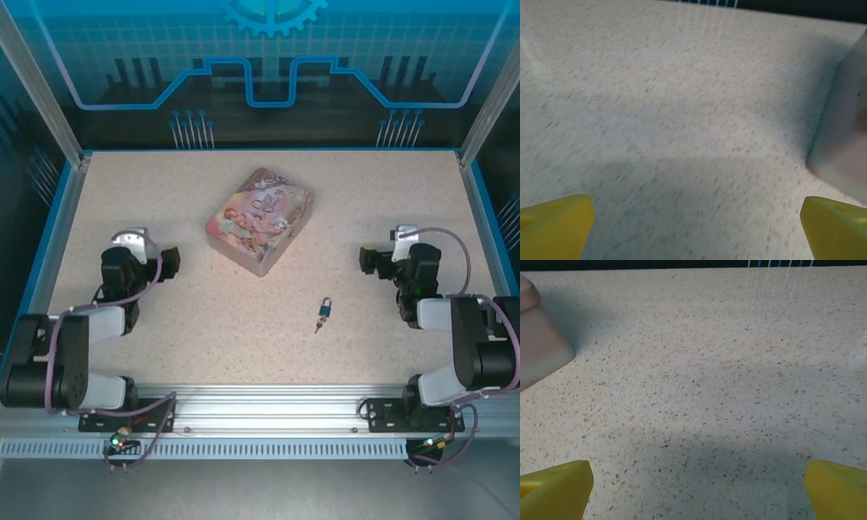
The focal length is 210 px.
Lining my fingers up with the tin box at (845, 130) takes a sideways move of 117 mm to the right.
The axial distance from the jaws to the tin box at (845, 130) is 80 mm.
